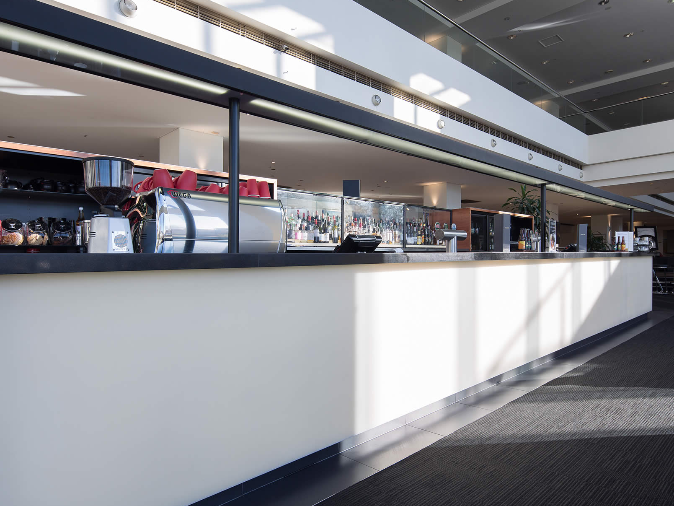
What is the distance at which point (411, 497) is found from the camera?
5.64 ft

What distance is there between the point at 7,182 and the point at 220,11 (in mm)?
2779

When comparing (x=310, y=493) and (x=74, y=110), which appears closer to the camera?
(x=310, y=493)

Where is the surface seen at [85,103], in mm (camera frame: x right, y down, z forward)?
(-2928, -1748, 5228)

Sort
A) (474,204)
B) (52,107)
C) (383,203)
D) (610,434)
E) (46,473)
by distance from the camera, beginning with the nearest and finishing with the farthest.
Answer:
(46,473)
(610,434)
(52,107)
(383,203)
(474,204)

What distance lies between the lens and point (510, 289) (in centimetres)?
324

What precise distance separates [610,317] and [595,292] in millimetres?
697

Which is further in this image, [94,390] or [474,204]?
[474,204]

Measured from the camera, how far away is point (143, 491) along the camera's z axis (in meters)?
1.47

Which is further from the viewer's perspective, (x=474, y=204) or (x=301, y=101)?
(x=474, y=204)

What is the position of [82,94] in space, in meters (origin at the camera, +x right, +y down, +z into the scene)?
(-2.78, -1.74, 4.91)

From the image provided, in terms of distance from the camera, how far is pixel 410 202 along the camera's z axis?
16.3 meters

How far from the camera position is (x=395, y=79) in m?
6.57

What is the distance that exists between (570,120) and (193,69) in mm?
12280

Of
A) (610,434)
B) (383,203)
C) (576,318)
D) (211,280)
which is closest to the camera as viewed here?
(211,280)

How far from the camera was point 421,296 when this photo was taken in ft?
8.17

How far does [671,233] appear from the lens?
25.7 meters

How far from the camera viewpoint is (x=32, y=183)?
185 inches

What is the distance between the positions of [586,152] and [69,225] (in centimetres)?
1228

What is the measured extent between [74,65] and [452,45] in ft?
25.7

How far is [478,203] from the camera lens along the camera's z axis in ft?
54.9

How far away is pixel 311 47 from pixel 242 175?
7.61 ft

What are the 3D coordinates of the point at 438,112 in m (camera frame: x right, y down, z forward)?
(1.81, -2.50, 7.76)
